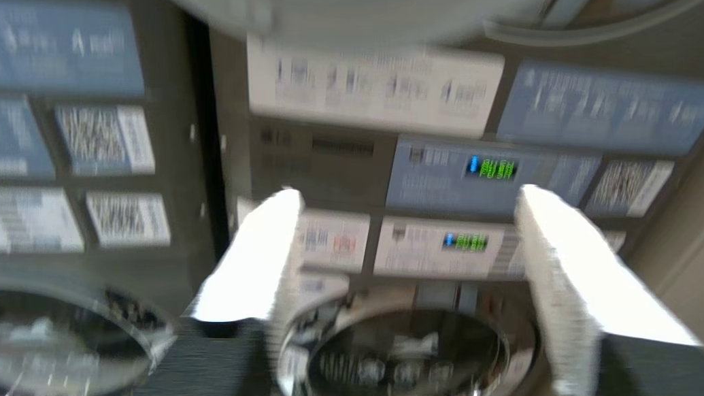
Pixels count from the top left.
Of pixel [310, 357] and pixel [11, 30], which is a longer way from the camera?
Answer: Looks like pixel [310, 357].
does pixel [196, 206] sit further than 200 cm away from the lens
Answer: no
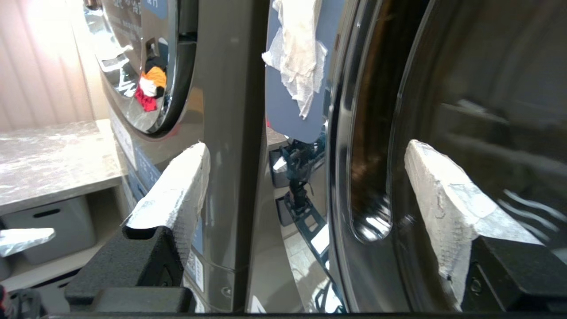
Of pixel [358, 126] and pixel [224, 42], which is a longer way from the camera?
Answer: Looks like pixel [224, 42].
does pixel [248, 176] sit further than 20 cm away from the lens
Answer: yes
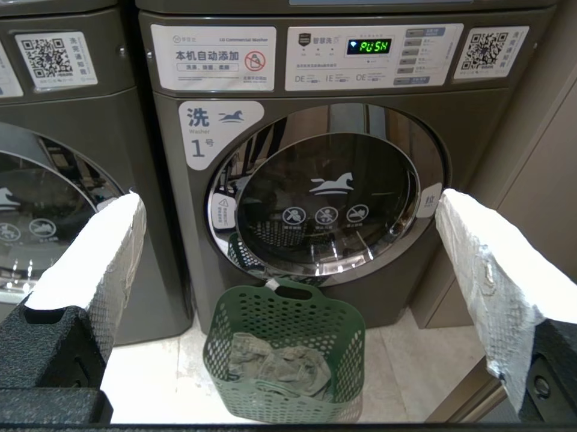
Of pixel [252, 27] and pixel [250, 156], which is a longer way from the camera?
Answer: Looks like pixel [250, 156].
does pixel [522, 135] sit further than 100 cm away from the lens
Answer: no
